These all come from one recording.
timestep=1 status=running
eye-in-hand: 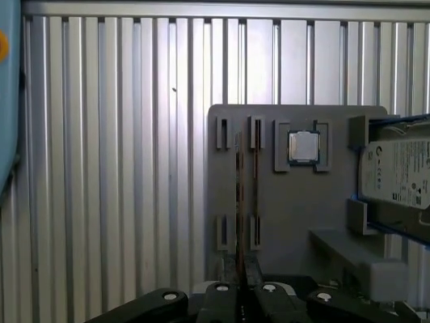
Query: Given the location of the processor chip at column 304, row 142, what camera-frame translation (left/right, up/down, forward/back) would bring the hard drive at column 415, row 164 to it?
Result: Left: 7.1 cm, up: 2.4 cm, forward: 8.2 cm.
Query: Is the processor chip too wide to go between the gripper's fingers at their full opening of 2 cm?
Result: Yes.
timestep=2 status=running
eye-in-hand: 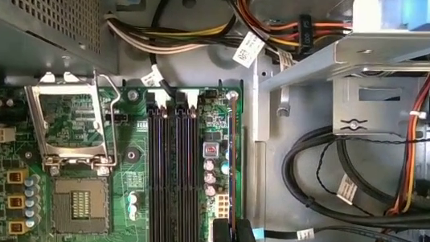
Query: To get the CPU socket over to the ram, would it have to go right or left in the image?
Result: Right.
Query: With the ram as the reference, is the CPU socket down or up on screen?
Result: Down.
